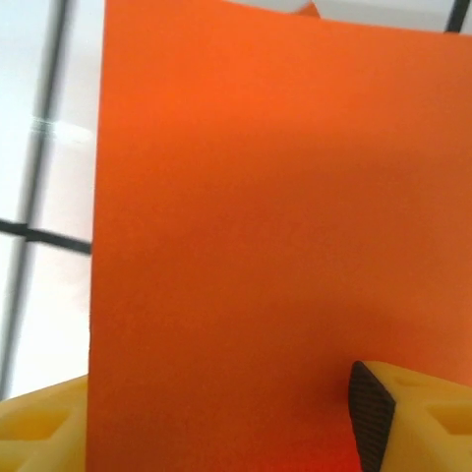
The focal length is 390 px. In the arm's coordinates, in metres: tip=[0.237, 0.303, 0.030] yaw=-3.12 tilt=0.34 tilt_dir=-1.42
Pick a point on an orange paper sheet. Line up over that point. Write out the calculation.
Orange paper sheet: at (309, 184)
Spot straight below the gripper: (248, 345)
Offset right in the image ≈ 0.017 m
Offset up in the image ≈ 0.047 m
Image right, in the arm's axes = (cos(yaw), sin(yaw)) = (cos(-3.12), sin(-3.12)) = (-1.000, -0.022)
Image up, in the arm's axes = (-sin(yaw), cos(yaw)) = (0.022, -1.000)
Move = offset right · image right + offset up · image up = 0.017 · (-1.000, -0.022) + 0.047 · (0.022, -1.000) = (-0.016, -0.047) m
Goal = tip + move = (0.237, 0.303) + (-0.016, -0.047) = (0.221, 0.256) m
Distance to move = √((-0.016)² + (-0.047)²) = 0.050 m
Lined up to begin with (within 0.02 m)? 0.050 ≥ 0.02, so no
